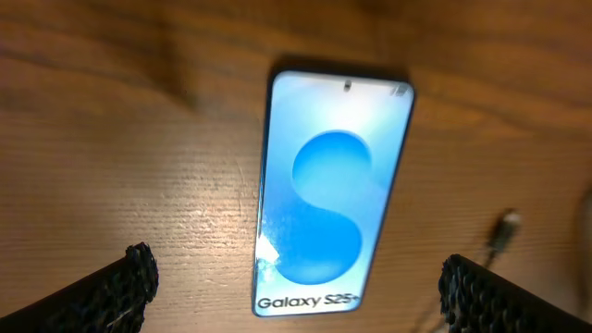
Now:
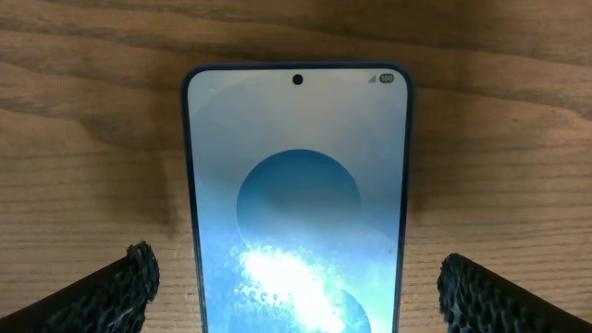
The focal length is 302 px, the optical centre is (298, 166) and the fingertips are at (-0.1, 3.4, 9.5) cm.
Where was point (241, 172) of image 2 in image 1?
[301, 141]
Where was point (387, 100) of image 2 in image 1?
[399, 105]
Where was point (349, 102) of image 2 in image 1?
[376, 103]
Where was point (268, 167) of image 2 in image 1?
[320, 141]
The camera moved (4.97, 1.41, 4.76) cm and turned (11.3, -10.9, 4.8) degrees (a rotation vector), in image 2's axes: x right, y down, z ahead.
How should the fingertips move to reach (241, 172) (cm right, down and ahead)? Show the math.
In image 1: (301, 141)
Lens distortion: small
Without the rotation = (301, 141) rotated by (-11.3, 10.9, -4.8) degrees = (360, 198)
Parallax in x = 360 − 241 = 119 px
Pixels from centre = 360 − 298 = 62 px
Depth = (focal length × move right − pixels from centre × move ahead) ÷ parallax = (302 × 4.97 − 62 × 4.76) ÷ 119 = (1500.94 − 295.12) ÷ 119 = 1205.82 ÷ 119 = 10.1 cm
Right of the camera = (x − centre x) × depth ÷ focal length = (241 − 298) × 10.1 ÷ 302 = -1.9 cm
Down from the camera = (y − centre y) × depth ÷ focal length = (172 − 166) × 10.1 ÷ 302 = 0.2 cm
Offset = (right, down, depth) − fingertips = (-1.9, 0.2, 10.1) − (-0.1, 3.4, 9.5) = (-1.8, -3.2, 0.6) cm
Is that point where the fingertips would close? no
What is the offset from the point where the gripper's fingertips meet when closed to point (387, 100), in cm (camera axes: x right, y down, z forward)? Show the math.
In image 1: (399, 105)
Lens distortion: small
Without the rotation = (399, 105) rotated by (-11.3, 10.9, -4.8) degrees = (461, 152)
Parallax in x = 461 − 387 = 74 px
Pixels from centre = 461 − 298 = 163 px
Depth = (focal length × move right − pixels from centre × move ahead) ÷ parallax = (302 × 4.97 − 163 × 4.76) ÷ 74 = (1500.94 − 775.88) ÷ 74 = 725.06 ÷ 74 = 9.8 cm
Right of the camera = (x − centre x) × depth ÷ focal length = (387 − 298) × 9.8 ÷ 302 = 2.9 cm
Down from the camera = (y − centre y) × depth ÷ focal length = (100 − 166) × 9.8 ÷ 302 = -2.1 cm
Offset = (right, down, depth) − fingertips = (2.9, -2.1, 9.8) − (-0.1, 3.4, 9.5) = (3.0, -5.5, 0.3) cm
Is that point where the fingertips would close? no
